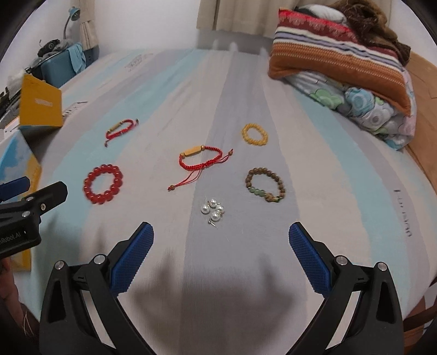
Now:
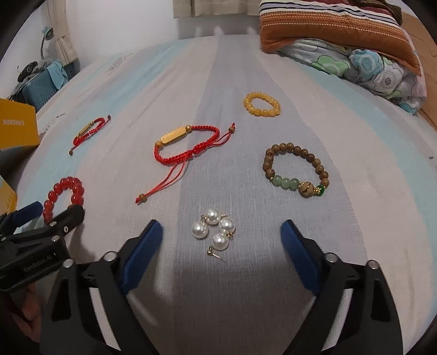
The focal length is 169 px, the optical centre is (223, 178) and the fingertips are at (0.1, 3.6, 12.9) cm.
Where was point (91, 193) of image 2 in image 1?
[132, 180]
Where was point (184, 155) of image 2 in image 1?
[199, 166]
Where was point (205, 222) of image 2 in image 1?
[209, 204]
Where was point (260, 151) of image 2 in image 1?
[245, 170]
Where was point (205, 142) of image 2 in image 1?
[213, 159]
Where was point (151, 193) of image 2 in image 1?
[177, 185]
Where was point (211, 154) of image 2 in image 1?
[215, 168]
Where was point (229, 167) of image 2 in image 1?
[225, 177]
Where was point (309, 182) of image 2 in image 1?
[271, 193]
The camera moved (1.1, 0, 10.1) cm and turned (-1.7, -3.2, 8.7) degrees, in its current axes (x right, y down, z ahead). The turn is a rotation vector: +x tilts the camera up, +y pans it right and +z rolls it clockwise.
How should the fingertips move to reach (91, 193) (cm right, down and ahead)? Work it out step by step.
Match in image 1: (132, 180)
Lens distortion: too large to triangulate
Depth ≈ 13.3 cm
Right of the camera ≈ -13.4 cm
Down from the camera ≈ 1.6 cm
From the fingertips = (right, down, depth) − fingertips = (-13.4, 1.6, 13.3) − (0.1, 3.6, 12.9) = (-13.5, -2.0, 0.4) cm
Would the fingertips close on that exact spot? no
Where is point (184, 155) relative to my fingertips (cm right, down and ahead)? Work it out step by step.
Match in image 1: (199, 166)
Lens distortion: small
Without the rotation = (199, 166) rotated by (1.7, 3.2, -8.7) degrees = (207, 164)
Disparity in x = 207 − 184 = 23 px
Pixels from centre = 207 − 223 = -16 px
Depth = (focal length × move right − pixels from centre × move ahead) ÷ disparity = (169 × 1.1 − (-16) × 10.1) ÷ 23 = (185.9 − (-161.6)) ÷ 23 = 347.5 ÷ 23 = 15.1 cm
Right of the camera = (x − centre x) × depth ÷ focal length = (184 − 223) × 15.1 ÷ 169 = -3.5 cm
Down from the camera = (y − centre y) × depth ÷ focal length = (155 − 178) × 15.1 ÷ 169 = -2.1 cm
From the fingertips = (right, down, depth) − fingertips = (-3.5, -2.1, 15.1) − (0.1, 3.6, 12.9) = (-3.6, -5.7, 2.2) cm
Would the fingertips close on that exact spot? no
